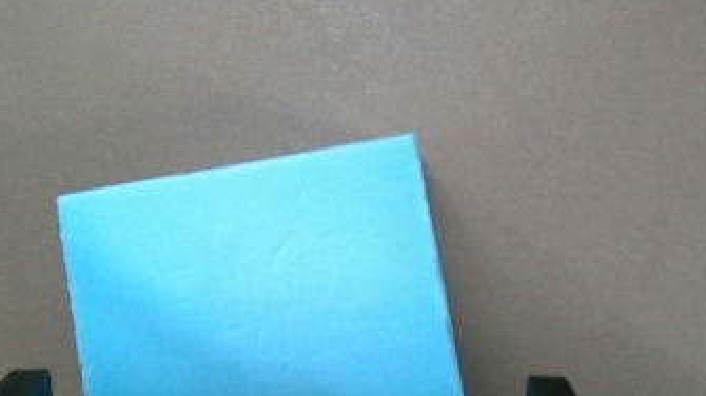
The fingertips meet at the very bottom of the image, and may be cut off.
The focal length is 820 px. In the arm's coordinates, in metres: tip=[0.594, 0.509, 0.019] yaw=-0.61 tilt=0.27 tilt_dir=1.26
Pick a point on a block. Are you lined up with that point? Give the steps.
Block: pixel (266, 344)
Where the gripper would land: (297, 394)
Gap right in the image ≈ 0.001 m
Gap up in the image ≈ 0.016 m
Image right, in the arm's axes = (cos(yaw), sin(yaw)) = (cos(-0.61), sin(-0.61)) = (0.820, -0.573)
Image up, in the arm's axes = (-sin(yaw), cos(yaw)) = (0.573, 0.820)
Move = gap right × image right + gap up × image up = 0.001 × (0.820, -0.573) + 0.016 × (0.573, 0.820) = (0.010, 0.013) m
New position = tip + move = (0.594, 0.509) + (0.010, 0.013) = (0.604, 0.522) m
Length of the move = √(0.010² + 0.013²) = 0.016 m
Lined up (within 0.02 m)? 0.016 < 0.02, so yes
